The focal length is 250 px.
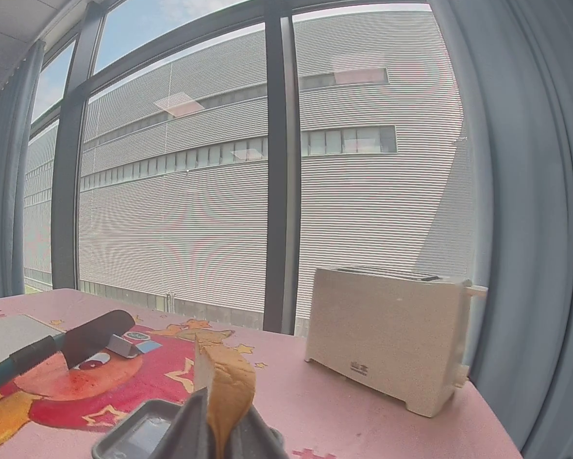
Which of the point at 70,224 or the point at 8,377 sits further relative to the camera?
the point at 70,224

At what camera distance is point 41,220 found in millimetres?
1346

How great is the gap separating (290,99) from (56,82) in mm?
1920

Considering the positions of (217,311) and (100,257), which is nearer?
(217,311)

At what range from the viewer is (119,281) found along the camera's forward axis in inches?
44.49

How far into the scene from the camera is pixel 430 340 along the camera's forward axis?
0.850 ft

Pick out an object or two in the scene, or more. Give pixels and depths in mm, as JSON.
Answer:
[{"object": "bread", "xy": [228, 387], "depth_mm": 66}]

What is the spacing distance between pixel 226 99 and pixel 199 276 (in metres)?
0.740

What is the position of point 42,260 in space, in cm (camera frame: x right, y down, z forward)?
(-181.8, 18.6, 134.4)

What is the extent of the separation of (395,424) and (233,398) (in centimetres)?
27.0

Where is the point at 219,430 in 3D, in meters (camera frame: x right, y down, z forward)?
(-0.017, 0.060, 0.060)

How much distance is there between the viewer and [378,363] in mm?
296

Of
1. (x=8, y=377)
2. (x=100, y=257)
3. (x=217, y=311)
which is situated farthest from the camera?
(x=100, y=257)

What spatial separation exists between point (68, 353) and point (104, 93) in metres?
1.598

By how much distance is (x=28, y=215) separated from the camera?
4.630 feet

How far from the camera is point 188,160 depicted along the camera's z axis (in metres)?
1.018

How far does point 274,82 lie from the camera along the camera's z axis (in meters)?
0.795

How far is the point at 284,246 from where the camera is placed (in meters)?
0.769
